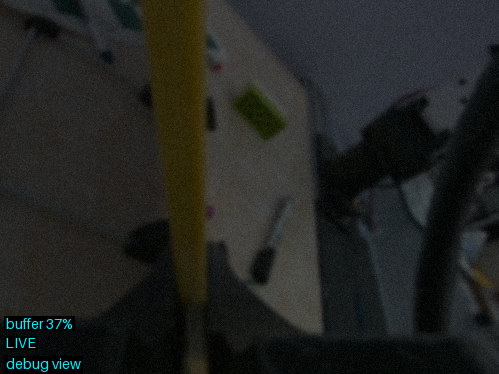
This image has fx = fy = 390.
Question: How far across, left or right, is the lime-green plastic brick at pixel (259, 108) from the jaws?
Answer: Right by 7.7 centimetres

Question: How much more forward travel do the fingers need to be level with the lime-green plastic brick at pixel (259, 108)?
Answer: 30.4 centimetres

